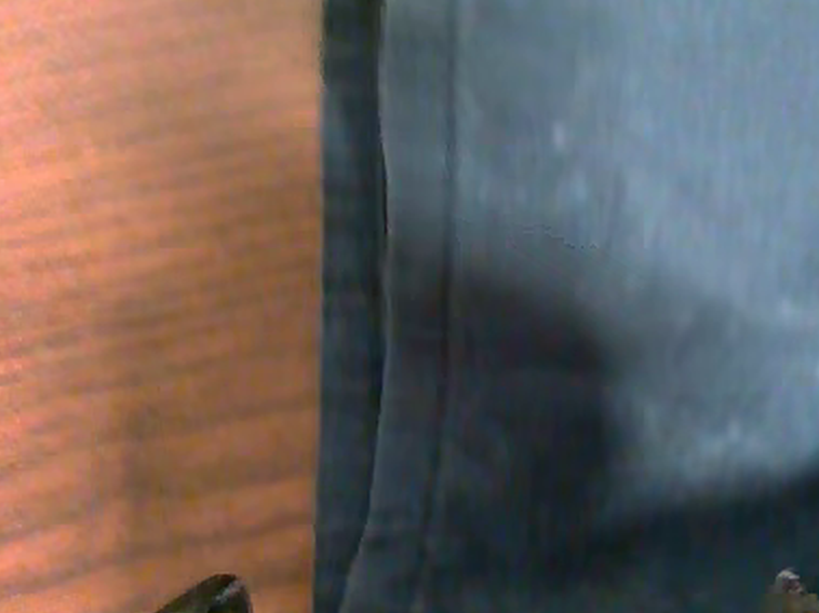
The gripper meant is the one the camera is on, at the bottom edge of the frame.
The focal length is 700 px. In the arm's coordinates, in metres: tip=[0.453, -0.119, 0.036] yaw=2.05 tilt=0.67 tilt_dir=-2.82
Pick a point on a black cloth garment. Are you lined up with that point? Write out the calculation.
Black cloth garment: at (761, 219)
Spot straight below the gripper: (481, 582)
Error right in the image ~ 0.056 m
Error up in the image ~ 0.072 m
Image right, in the arm's axes = (cos(yaw), sin(yaw)) = (cos(2.05), sin(2.05)) = (-0.461, 0.887)
Image up, in the arm's axes = (-sin(yaw), cos(yaw)) = (-0.887, -0.461)
Move = error right * image right + error up * image up = 0.056 * (-0.461, 0.887) + 0.072 * (-0.887, -0.461) = (-0.090, 0.016) m
Goal = tip + move = (0.453, -0.119) + (-0.090, 0.016) = (0.363, -0.103) m
Distance to move = sqrt((-0.090)**2 + 0.016**2) = 0.091 m
Lined up (within 0.02 m)? 0.091 >= 0.02, so no
